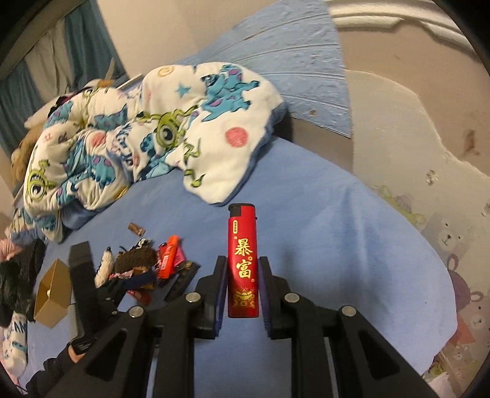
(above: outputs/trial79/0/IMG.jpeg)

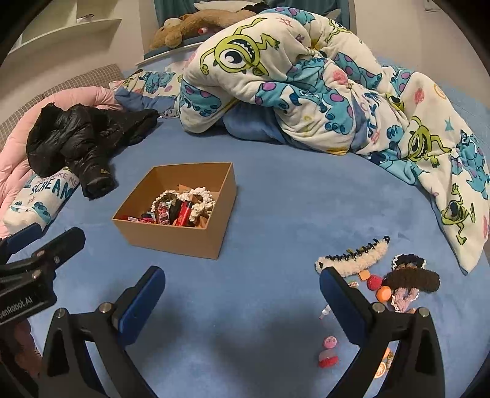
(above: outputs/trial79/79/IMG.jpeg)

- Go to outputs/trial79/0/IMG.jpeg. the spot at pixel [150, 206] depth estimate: 475 millimetres
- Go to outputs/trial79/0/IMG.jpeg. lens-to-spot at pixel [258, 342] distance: 179 millimetres
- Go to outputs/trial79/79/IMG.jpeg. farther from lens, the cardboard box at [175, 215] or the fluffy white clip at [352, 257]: The cardboard box
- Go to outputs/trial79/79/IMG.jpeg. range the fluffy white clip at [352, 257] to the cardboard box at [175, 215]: 313 millimetres
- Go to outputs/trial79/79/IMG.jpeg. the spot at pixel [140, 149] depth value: 706 millimetres
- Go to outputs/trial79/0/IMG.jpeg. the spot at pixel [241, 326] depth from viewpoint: 200 millimetres
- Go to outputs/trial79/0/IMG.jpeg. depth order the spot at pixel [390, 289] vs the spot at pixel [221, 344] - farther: The spot at pixel [221, 344]
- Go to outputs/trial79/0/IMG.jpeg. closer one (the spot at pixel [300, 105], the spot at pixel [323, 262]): The spot at pixel [323, 262]
